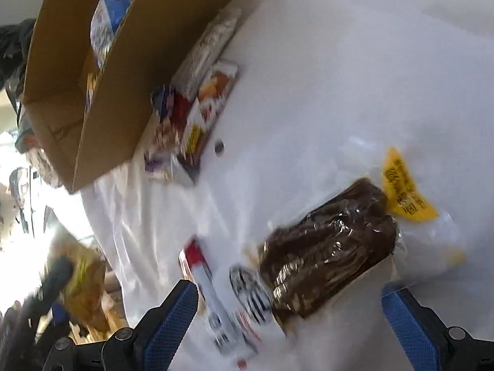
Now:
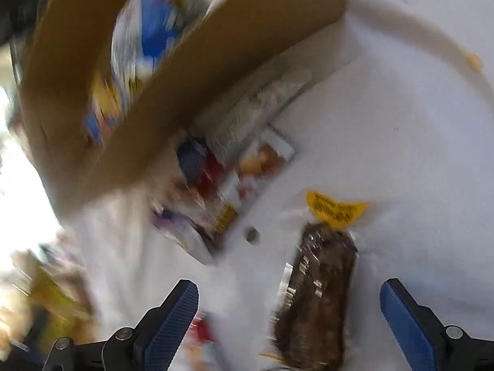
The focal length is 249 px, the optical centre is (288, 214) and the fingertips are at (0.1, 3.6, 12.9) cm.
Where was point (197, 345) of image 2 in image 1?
[190, 270]
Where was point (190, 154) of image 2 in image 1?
[159, 94]
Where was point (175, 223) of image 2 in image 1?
[163, 162]
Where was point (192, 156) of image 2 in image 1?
[161, 95]
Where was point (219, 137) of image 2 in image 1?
[182, 80]
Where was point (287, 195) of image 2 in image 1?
[240, 105]
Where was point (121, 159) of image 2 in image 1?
[118, 132]
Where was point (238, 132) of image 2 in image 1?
[195, 70]
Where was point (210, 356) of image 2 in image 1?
[203, 278]
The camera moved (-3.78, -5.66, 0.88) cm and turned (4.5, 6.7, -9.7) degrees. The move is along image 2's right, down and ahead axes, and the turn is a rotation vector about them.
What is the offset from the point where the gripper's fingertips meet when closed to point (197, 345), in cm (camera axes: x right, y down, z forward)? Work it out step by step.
Same point in image 1: (190, 270)
Lens distortion: too large to triangulate
Depth by eye ≈ 16.1 cm
Right of the camera ≈ -6.9 cm
Down from the camera ≈ 10.0 cm
Offset = (right, down, depth) - fingertips = (-6.9, 10.0, 16.1) - (0.1, 3.6, 12.9) = (-7.0, 6.4, 3.2) cm
If I closed now, would that point be between the fingertips? no
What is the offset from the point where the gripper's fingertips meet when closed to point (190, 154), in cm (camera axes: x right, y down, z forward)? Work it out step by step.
Same point in image 1: (159, 94)
Lens distortion: too large to triangulate
Depth by eye ≈ 13.9 cm
Right of the camera ≈ -5.9 cm
Down from the camera ≈ -3.6 cm
Offset = (right, down, depth) - fingertips = (-5.9, -3.6, 13.9) - (0.1, 3.6, 12.9) = (-6.0, -7.2, 1.0) cm
If I closed now, would that point be between the fingertips? no
